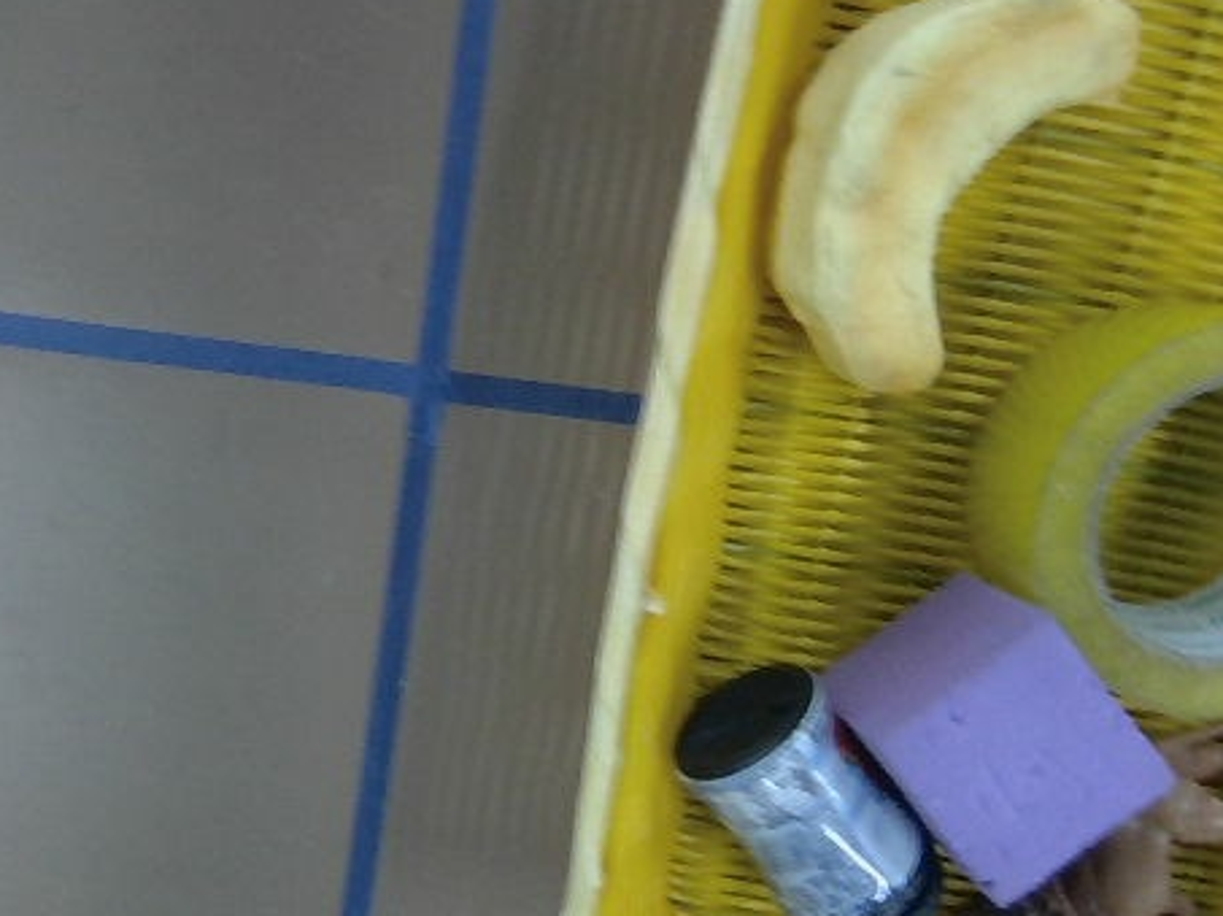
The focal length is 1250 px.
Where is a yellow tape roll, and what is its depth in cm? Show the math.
Location: (1216, 652)
Opposite edges: (1142, 306), (1142, 706)
Size in pixels = 706 - 306 = 400 px
True size ≈ 11.0 cm
Distance from the camera = focal length * true size / size in pixels = 1250 * 11.0 / 400 = 34.4 cm
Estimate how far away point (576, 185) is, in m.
0.368
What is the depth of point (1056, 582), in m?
0.336
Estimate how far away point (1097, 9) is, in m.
0.310
